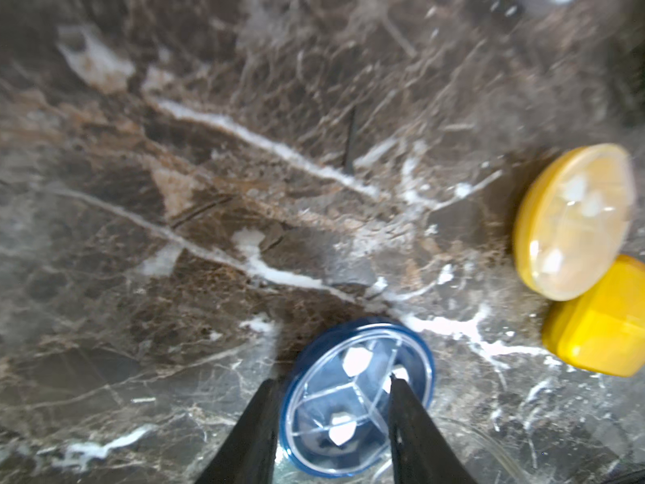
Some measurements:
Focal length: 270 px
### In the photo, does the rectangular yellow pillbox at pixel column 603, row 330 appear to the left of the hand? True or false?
false

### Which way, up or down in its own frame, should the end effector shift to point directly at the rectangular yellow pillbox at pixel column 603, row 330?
down

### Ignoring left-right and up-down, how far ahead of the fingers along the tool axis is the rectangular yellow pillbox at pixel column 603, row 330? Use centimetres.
6.1

